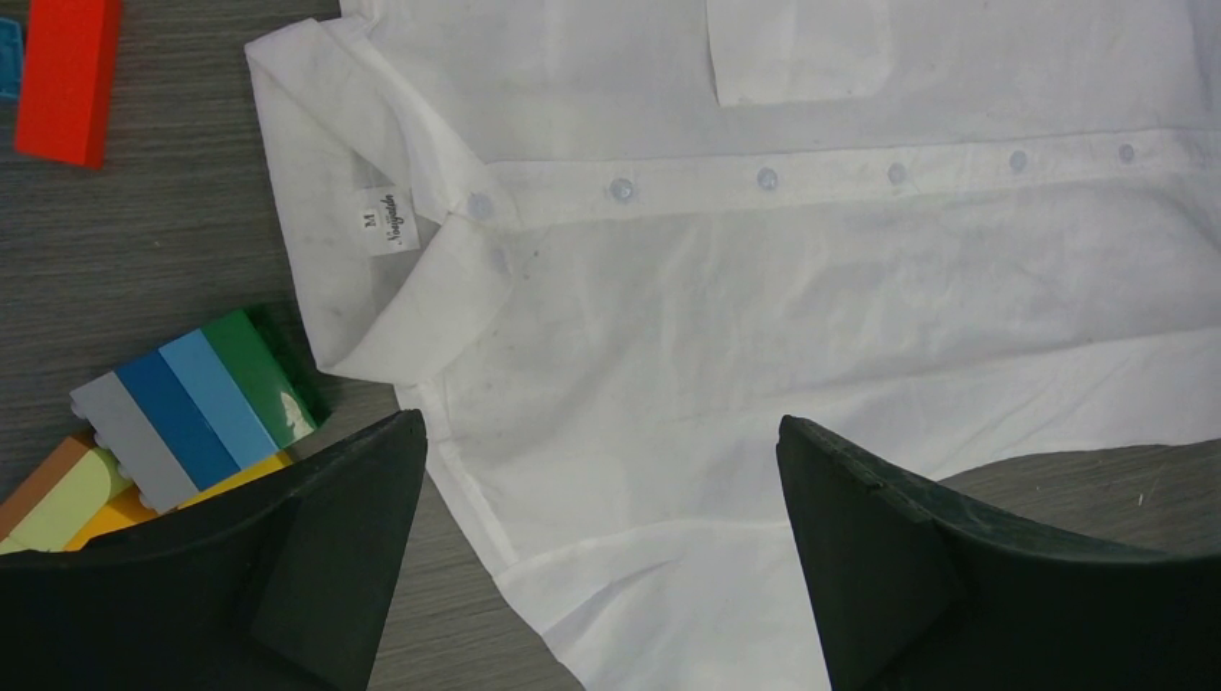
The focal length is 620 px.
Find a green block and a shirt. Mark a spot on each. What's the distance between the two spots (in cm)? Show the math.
Green block: at (285, 402), depth ≈ 28.0 cm
Shirt: at (837, 212), depth ≈ 36.2 cm
Offset in the image plane ≈ 29.8 cm
Depth offset = 36.2 − 28.0 = 8.2 cm
Distance = √(offset in the image plane² + depth offset²) = √(29.8² + 8.2²) = 30.9 cm
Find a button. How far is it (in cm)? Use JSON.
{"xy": [769, 180], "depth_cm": 34.9}
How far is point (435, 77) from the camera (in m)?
0.296
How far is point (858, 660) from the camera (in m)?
0.102
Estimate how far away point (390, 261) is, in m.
0.310
